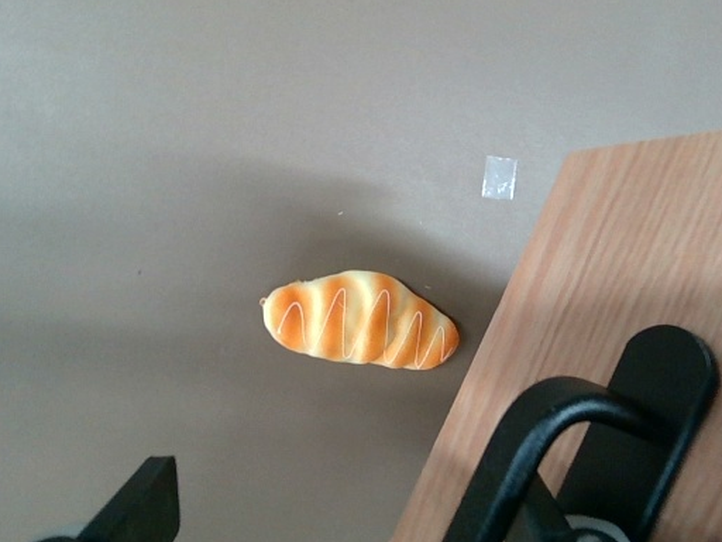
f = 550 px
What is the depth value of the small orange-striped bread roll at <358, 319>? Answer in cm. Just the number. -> 34.8
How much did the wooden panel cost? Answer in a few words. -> Can't tell from the photo
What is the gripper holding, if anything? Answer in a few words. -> Nothing that can be seen
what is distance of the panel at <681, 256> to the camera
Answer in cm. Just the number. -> 15.0
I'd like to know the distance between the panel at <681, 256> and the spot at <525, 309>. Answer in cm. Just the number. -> 6.3
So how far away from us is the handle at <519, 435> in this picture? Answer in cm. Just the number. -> 11.9
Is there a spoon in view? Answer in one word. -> No
